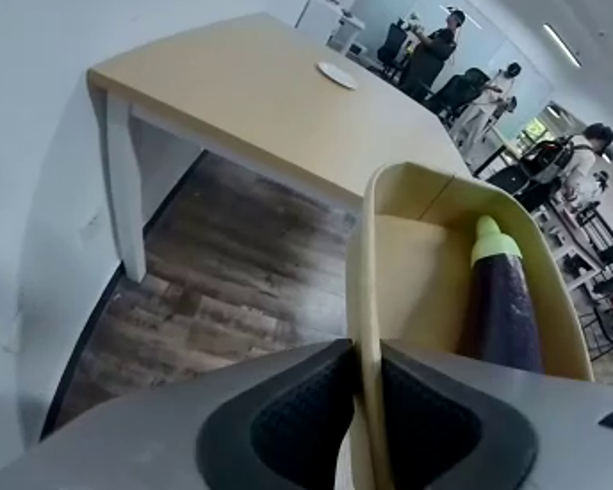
Does the spot at (384, 68) or the spot at (476, 107) sit farther from the camera? Tell me briefly.

The spot at (384, 68) is farther.

Does the spot at (280, 189) or the spot at (551, 27) sit farther from the camera? Tell me briefly.

The spot at (551, 27) is farther.

Does the spot at (312, 257) or the spot at (107, 316) sit farther from the camera? Tell me briefly.

The spot at (312, 257) is farther.

Distance of the spot at (271, 209) from the lens? Tell me briefly.

The camera is 1.32 metres from the spot at (271, 209).

